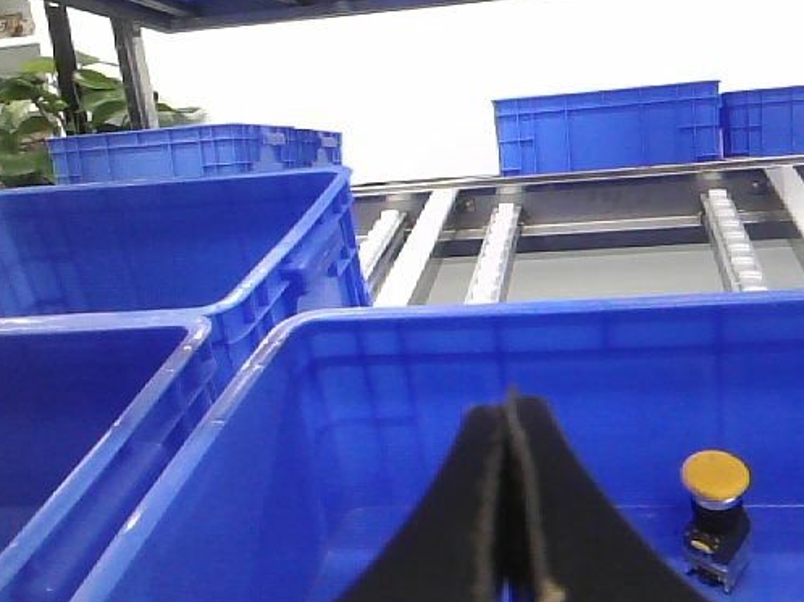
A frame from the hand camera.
the yellow button near (716, 476) depth: 468 millimeters
the supply crate near (246, 250) z-depth: 889 millimeters
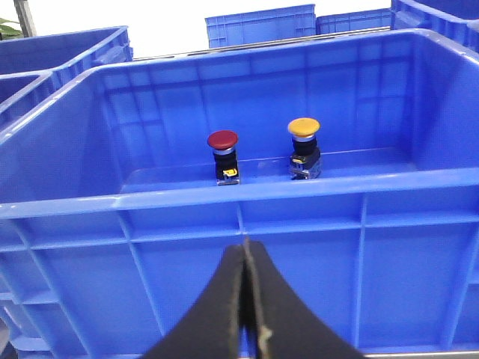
the blue crate near (285, 22) depth: 1492 millimeters
the red button near (221, 140) z-depth: 456 millimeters
